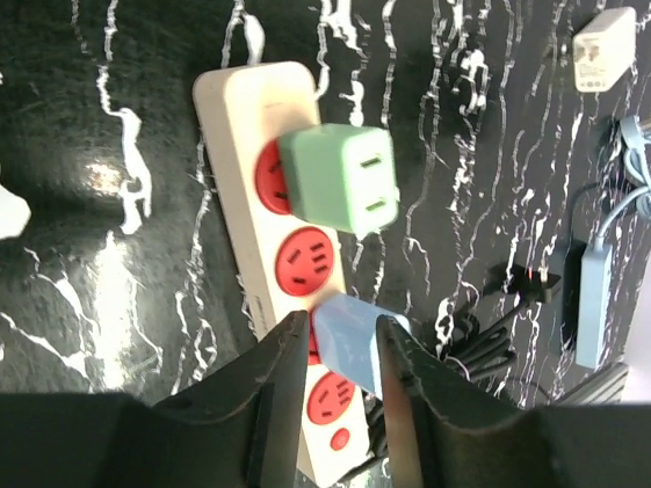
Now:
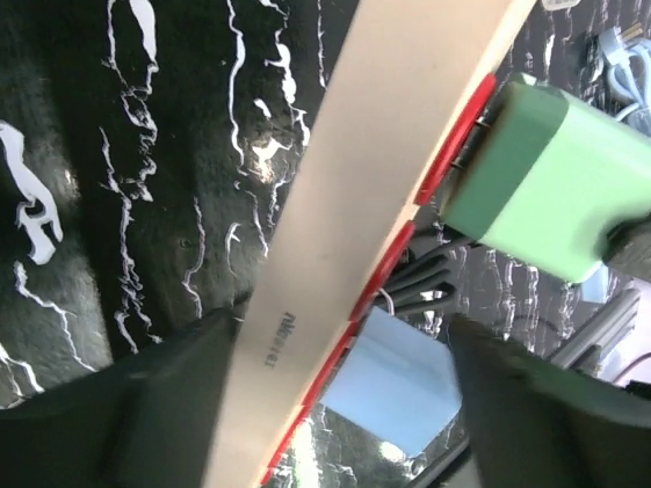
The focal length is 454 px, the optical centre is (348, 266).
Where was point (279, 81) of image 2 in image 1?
[349, 113]
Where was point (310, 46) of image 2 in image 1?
[379, 88]
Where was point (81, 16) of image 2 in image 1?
[207, 32]
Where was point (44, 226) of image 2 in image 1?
[137, 202]
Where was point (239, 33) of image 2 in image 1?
[326, 66]
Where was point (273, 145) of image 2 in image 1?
hidden
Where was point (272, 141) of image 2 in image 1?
hidden
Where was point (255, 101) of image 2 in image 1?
hidden
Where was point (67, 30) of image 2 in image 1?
[194, 41]
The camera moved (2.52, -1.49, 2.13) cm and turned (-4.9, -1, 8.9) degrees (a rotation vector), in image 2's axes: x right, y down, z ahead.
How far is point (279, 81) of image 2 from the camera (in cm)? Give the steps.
In image 1: (349, 113)
Lens distortion: small
With the camera's turn undone = (349, 113) rotated by (4.9, 1, -8.9) degrees = (330, 70)
Disparity in x = 330 - 279 = 51 px
Pixels from centre = 330 - 348 = -18 px
Depth = (focal length * move right - pixels from centre * move ahead) / disparity = (454 * 2.52 - (-18) * 2.13) / 51 = (1144.08 - (-38.34)) / 51 = 1182.42 / 51 = 23.2 cm
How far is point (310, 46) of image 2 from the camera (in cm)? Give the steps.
In image 1: (379, 88)
Lens distortion: small
With the camera's turn undone = (379, 88) rotated by (4.9, 1, -8.9) degrees = (356, 38)
Disparity in x = 356 - 310 = 46 px
Pixels from centre = 356 - 348 = 8 px
Depth = (focal length * move right - pixels from centre * move ahead) / disparity = (454 * 2.52 - 8 * 2.13) / 46 = (1144.08 - 17.04) / 46 = 1127.04 / 46 = 24.5 cm
